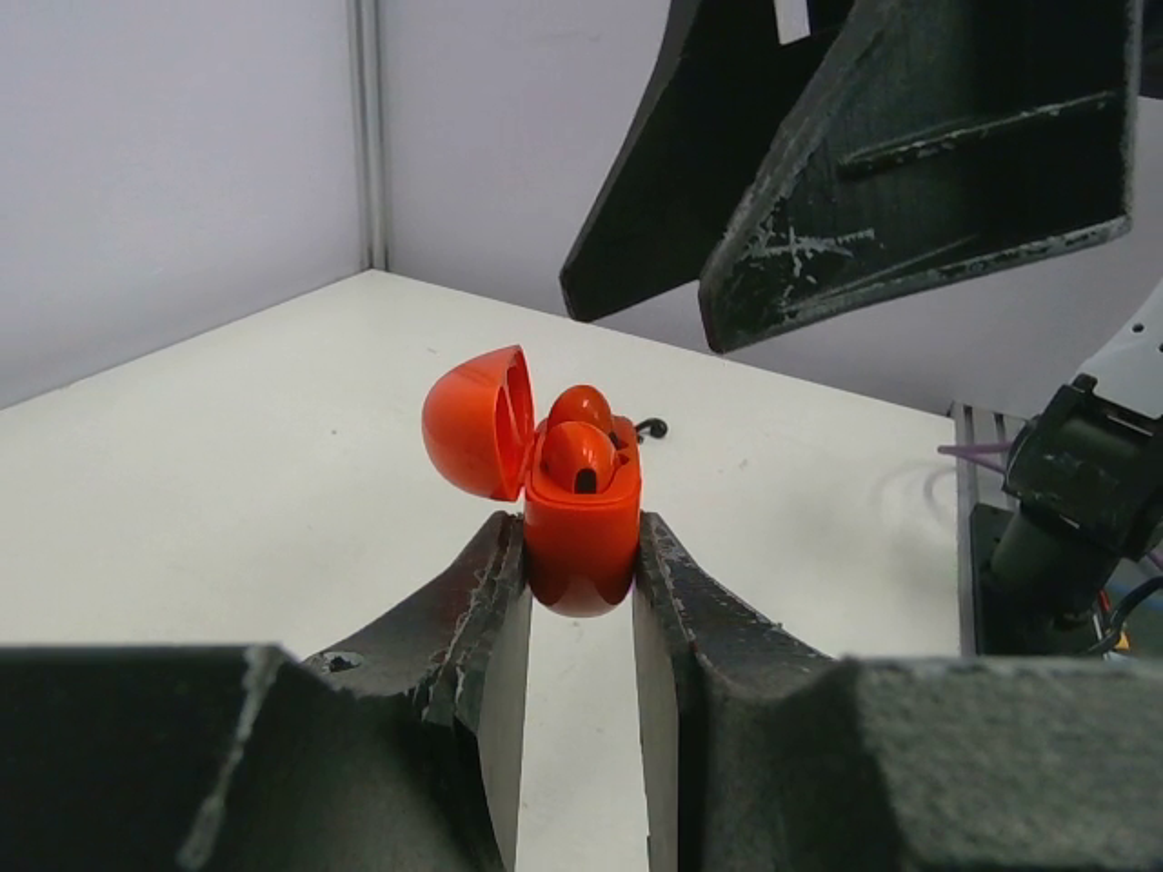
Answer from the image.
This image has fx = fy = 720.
Q: What's the earbud seen at (578, 458)'s width in millimeters?
A: 12 mm.
